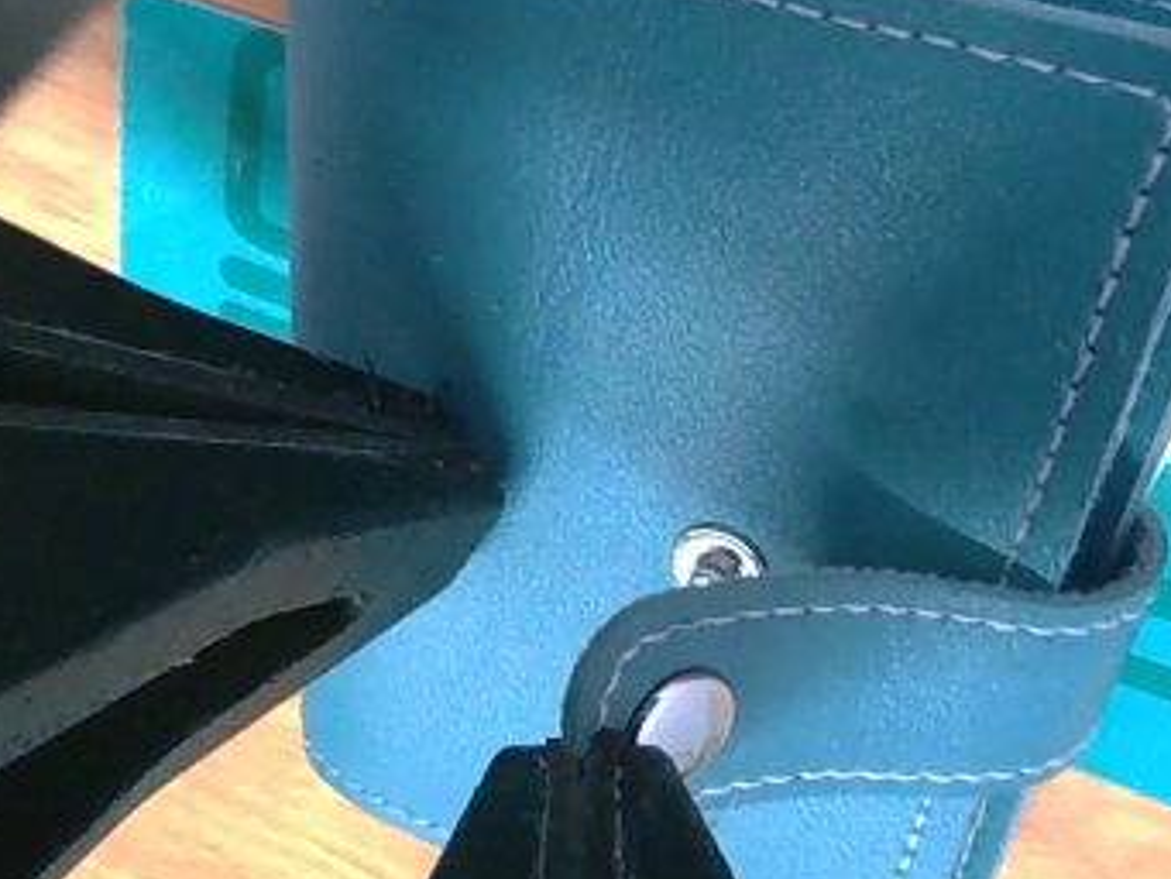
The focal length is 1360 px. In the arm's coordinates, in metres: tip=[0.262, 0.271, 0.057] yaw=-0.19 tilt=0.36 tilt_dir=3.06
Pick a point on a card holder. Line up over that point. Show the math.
Card holder: at (805, 218)
Spot straight below the gripper: (689, 592)
Error right in the image ≈ 0.008 m
Error up in the image ≈ 0.036 m
Image right, in the arm's axes = (cos(yaw), sin(yaw)) = (cos(-0.19), sin(-0.19)) = (0.982, -0.189)
Image up, in the arm's axes = (-sin(yaw), cos(yaw)) = (0.189, 0.982)
Move = error right × image right + error up × image up = 0.008 × (0.982, -0.189) + 0.036 × (0.189, 0.982) = (0.015, 0.034) m
Target = tip + move = (0.262, 0.271) + (0.015, 0.034) = (0.277, 0.305) m
Distance to move = √(0.015² + 0.034²) = 0.037 m
Already lined up (within 0.02 m)? 0.037 ≥ 0.02, so no
